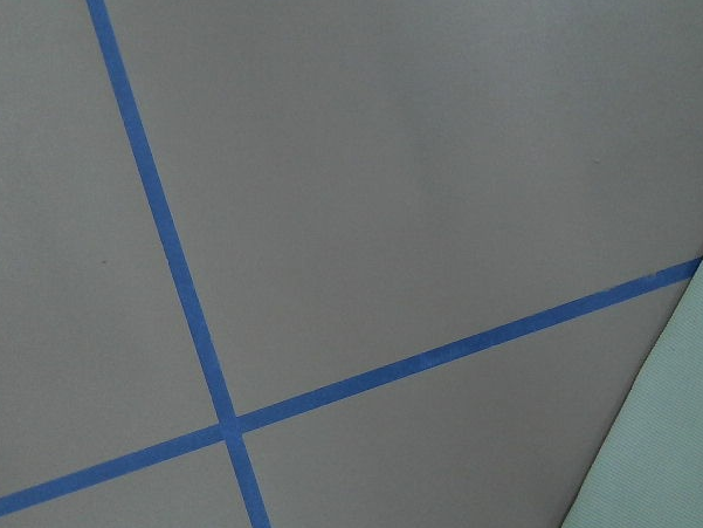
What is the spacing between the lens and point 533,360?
324mm

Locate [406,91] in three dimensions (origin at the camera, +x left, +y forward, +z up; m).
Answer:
(-0.034, 0.332, 0.105)

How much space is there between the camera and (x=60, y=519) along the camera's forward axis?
0.307m

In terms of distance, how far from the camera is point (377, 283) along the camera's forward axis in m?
0.323

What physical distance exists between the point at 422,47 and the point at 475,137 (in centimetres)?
6.4

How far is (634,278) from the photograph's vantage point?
0.329 meters

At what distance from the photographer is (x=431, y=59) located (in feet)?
1.097

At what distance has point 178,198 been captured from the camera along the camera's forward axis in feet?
1.058

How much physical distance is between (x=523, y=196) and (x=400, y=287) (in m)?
0.094

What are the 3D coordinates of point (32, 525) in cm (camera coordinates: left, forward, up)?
(18.1, 30.6, -14.8)

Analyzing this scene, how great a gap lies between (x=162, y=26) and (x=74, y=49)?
0.054m

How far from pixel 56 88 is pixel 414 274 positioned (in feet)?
0.786

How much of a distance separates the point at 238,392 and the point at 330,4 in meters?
0.241

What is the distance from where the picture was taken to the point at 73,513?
307 mm

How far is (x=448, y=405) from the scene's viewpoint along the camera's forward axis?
1.049 ft

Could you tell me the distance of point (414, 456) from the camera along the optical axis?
317mm

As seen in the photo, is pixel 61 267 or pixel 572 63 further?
pixel 572 63

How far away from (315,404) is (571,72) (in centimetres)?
25.7

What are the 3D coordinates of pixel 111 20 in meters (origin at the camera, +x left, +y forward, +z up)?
(0.144, 0.329, 0.146)
